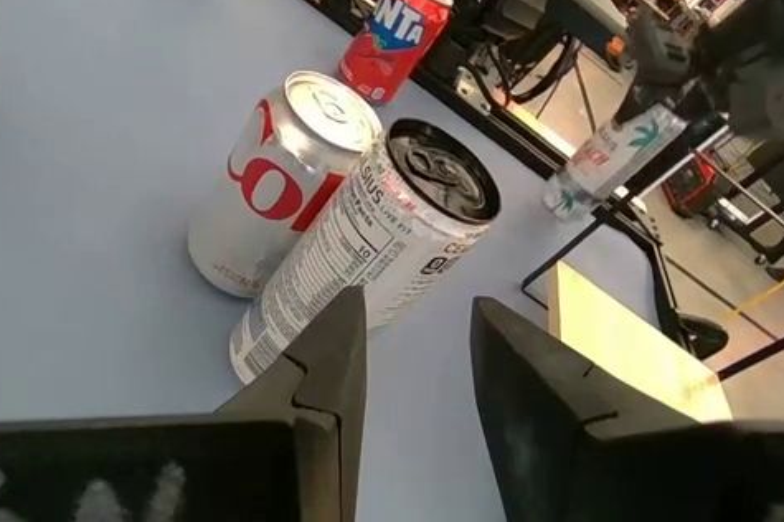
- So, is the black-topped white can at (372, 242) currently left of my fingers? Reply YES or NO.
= YES
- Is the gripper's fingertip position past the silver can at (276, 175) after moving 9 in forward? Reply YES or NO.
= YES
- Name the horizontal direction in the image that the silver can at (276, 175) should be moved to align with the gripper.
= right
